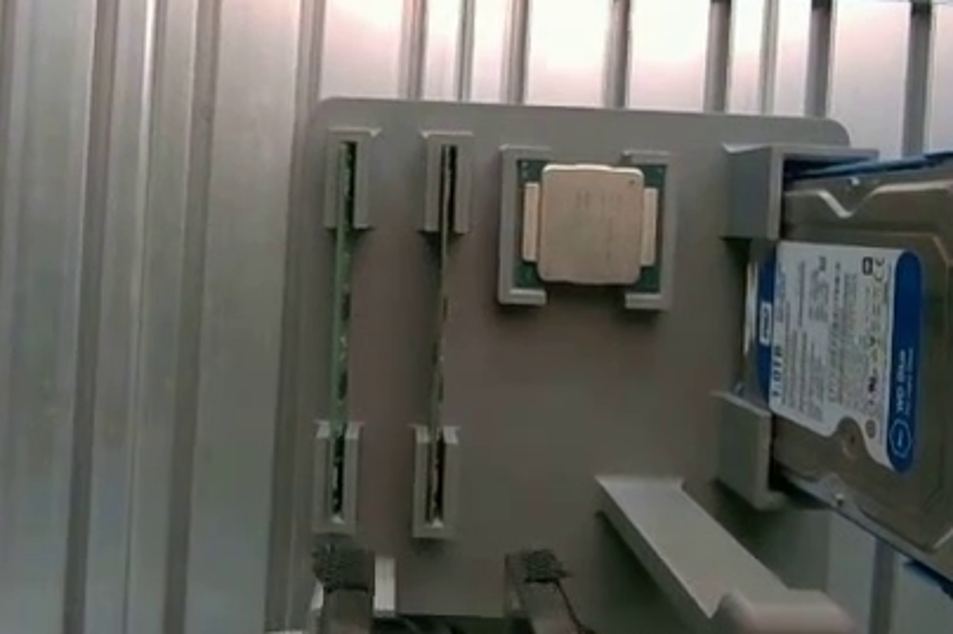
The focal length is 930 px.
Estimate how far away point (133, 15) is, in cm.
36.2
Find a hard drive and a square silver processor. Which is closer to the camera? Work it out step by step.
Hard drive: at (923, 394), depth ≈ 23.5 cm
Square silver processor: at (581, 208), depth ≈ 34.1 cm
Compare the depths: 23.5 < 34.1
Closer: hard drive
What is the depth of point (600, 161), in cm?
35.6
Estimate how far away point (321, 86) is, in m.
0.36
